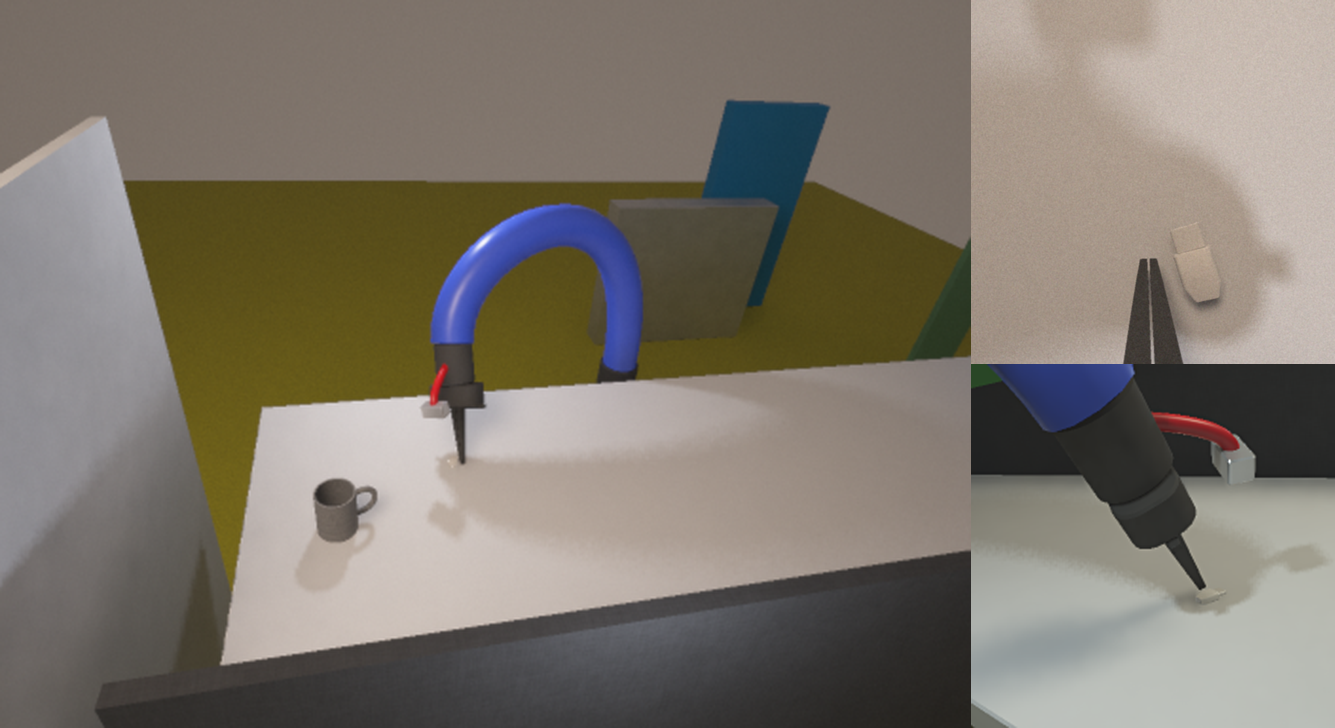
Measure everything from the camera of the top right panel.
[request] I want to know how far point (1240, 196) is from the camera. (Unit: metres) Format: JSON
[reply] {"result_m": 0.117}
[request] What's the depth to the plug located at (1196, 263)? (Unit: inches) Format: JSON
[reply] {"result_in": 4.4}
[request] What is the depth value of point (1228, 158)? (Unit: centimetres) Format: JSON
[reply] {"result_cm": 11.9}
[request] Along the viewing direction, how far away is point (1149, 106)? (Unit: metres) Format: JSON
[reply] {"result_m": 0.130}
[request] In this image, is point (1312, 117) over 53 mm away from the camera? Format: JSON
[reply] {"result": true}
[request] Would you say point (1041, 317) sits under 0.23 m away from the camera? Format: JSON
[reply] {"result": true}
